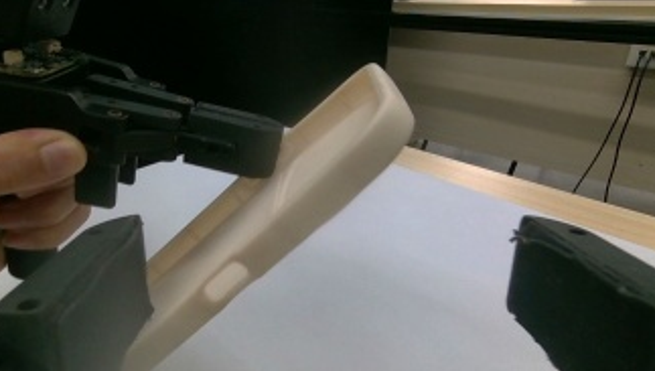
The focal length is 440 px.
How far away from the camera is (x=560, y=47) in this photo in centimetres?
135.4

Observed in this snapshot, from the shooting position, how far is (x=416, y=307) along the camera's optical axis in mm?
310

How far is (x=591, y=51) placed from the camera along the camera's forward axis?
1307mm

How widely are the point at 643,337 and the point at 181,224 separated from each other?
0.395 m

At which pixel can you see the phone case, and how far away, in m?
(282, 219), 0.129 m

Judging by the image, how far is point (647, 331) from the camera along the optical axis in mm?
67

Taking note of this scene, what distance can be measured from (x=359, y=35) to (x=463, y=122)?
1.689 ft

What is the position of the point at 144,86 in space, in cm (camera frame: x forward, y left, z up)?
(19.9, 8.5, 4.6)

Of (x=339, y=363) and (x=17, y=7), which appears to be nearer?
(x=17, y=7)

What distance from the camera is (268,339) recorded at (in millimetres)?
282

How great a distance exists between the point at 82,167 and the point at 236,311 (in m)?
0.179

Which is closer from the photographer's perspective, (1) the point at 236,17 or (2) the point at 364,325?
(2) the point at 364,325

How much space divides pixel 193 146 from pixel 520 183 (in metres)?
0.436

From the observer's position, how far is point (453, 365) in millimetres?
264

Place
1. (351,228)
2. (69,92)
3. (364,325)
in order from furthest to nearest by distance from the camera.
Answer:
(351,228)
(364,325)
(69,92)

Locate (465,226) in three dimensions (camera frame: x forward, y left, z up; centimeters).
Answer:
(40.4, -12.2, -3.7)

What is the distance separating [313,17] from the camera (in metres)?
1.489

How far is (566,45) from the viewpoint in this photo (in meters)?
1.342
